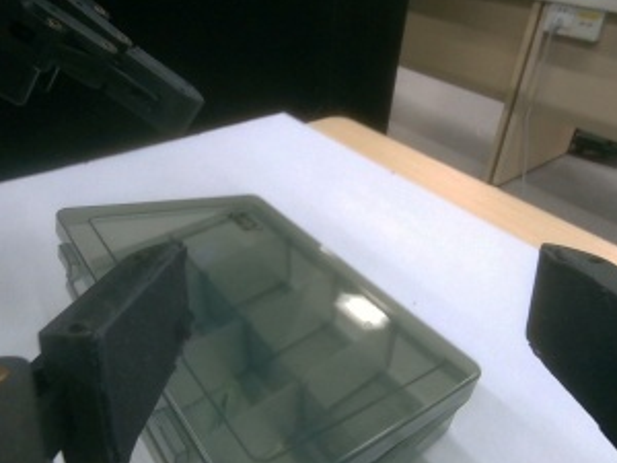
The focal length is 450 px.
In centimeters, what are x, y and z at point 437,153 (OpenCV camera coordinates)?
(57.3, -34.8, 197.8)

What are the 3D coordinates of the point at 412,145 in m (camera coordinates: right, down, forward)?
(0.474, -0.393, 2.027)

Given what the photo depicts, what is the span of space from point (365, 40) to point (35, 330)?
3.713 feet

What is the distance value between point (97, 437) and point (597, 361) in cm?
8.2

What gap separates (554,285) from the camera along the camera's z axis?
0.086 m

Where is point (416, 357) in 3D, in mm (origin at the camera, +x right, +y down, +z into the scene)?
(54, 62, 219)

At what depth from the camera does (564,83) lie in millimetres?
1469

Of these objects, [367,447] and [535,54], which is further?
[535,54]

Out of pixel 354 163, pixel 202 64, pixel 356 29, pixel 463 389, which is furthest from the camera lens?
pixel 356 29

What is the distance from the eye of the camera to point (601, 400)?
7.4 centimetres

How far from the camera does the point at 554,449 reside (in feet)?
0.731

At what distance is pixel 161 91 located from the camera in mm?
219

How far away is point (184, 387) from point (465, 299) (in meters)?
0.196

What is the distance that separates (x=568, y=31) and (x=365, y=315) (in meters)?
1.523

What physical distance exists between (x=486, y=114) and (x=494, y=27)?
0.880 m

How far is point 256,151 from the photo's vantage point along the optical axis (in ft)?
1.602

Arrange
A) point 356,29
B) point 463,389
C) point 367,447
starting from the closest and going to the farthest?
point 367,447
point 463,389
point 356,29

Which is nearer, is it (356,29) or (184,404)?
(184,404)

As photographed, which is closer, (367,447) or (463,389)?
(367,447)

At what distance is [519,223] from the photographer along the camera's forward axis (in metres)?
0.430

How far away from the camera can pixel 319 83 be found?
3.771 ft

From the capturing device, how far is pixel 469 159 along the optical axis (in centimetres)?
193.6

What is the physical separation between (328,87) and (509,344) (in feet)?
3.301
